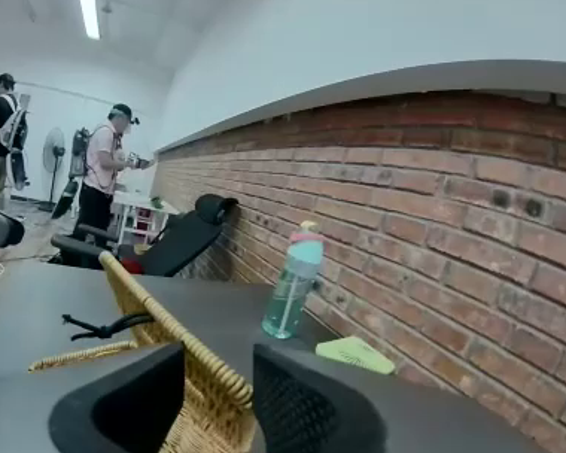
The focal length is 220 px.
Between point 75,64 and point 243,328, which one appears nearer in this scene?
point 243,328

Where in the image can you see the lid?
(194, 413)

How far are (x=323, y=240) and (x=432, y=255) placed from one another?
1.045 feet

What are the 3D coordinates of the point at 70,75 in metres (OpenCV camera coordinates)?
(-3.518, -2.835, 2.420)

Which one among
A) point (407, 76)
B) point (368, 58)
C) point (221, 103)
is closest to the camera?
point (407, 76)

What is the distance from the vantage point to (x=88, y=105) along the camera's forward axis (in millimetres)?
2772

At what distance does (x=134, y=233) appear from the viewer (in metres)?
1.849

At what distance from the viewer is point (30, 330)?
0.627 feet

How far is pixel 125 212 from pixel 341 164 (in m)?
1.773

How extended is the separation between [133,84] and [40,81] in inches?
69.35

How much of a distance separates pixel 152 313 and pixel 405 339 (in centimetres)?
56.9

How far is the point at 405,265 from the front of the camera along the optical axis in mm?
532

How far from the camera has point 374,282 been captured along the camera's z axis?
0.581 metres

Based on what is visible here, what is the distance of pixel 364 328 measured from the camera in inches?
22.32

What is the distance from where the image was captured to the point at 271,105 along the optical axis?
0.858 m

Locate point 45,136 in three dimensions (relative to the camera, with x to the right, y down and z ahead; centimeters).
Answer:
(-397.4, -170.1, 238.9)

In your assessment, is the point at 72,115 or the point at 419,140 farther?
the point at 72,115

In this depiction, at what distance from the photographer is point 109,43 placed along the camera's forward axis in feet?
8.537
